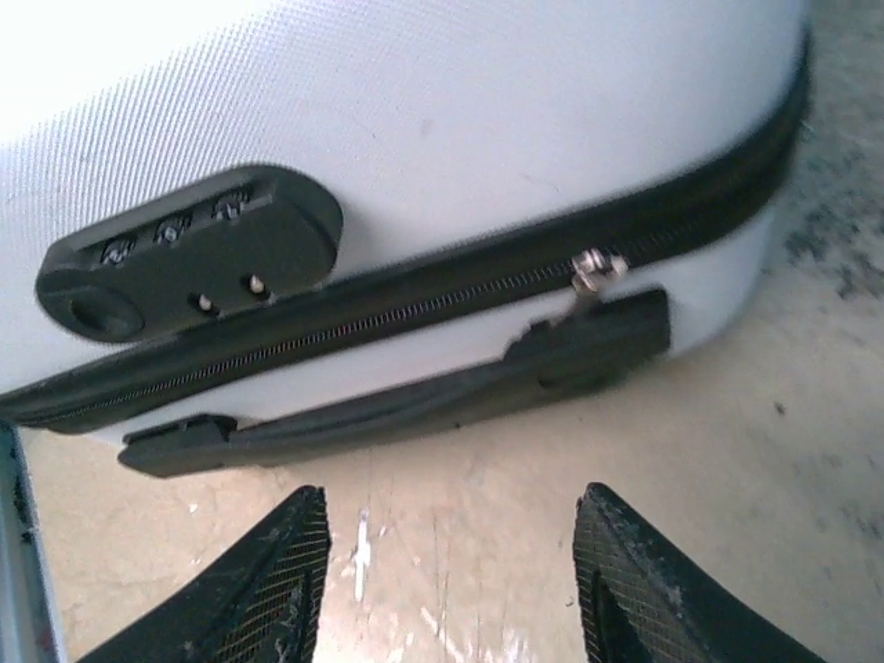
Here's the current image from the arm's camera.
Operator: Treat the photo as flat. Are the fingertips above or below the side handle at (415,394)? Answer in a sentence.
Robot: In the photo, the fingertips are below the side handle at (415,394).
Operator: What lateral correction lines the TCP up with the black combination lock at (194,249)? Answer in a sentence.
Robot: Seen from the wrist camera, the black combination lock at (194,249) is offset from the fingertips by 5.7 cm to the left.
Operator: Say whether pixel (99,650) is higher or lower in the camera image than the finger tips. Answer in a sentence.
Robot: In the camera image, pixel (99,650) appears lower than the finger tips.
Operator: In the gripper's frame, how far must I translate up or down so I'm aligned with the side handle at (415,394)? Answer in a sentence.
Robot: In the gripper's frame, the vertical correction needed to align with the side handle at (415,394) is 3.9 cm down.
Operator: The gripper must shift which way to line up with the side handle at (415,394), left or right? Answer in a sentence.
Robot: With the gripper as reference, the side handle at (415,394) sits to the left.
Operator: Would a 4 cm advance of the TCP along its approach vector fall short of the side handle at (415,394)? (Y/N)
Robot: Y
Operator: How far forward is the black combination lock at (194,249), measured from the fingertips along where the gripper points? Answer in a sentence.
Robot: Along where the gripper points, the separation between its tips and the black combination lock at (194,249) is 4.3 cm.
